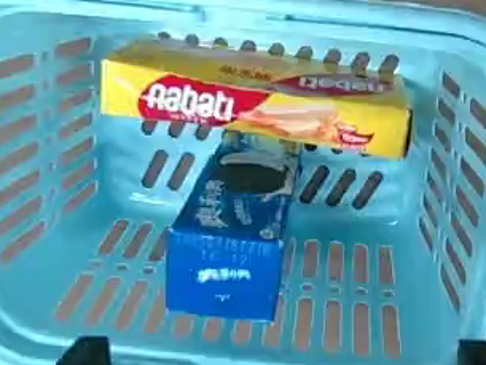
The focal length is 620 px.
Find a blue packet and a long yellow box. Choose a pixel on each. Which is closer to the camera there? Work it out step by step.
Blue packet: pixel (227, 241), depth ≈ 33.2 cm
Long yellow box: pixel (287, 98), depth ≈ 38.8 cm
Depths: 33.2 < 38.8
Closer to the camera: blue packet
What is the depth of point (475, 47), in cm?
29.3
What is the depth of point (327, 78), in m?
0.43
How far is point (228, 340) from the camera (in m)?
0.39
